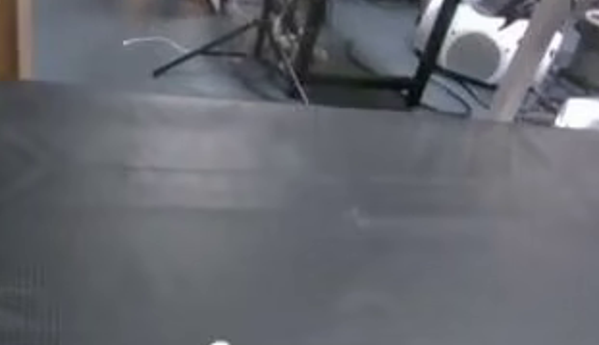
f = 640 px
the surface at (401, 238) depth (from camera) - 12.8 in
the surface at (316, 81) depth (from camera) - 95.5 in
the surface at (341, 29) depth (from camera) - 122.9 in
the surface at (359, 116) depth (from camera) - 16.8 in
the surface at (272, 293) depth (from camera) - 10.4 in
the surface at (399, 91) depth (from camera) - 102.2 in
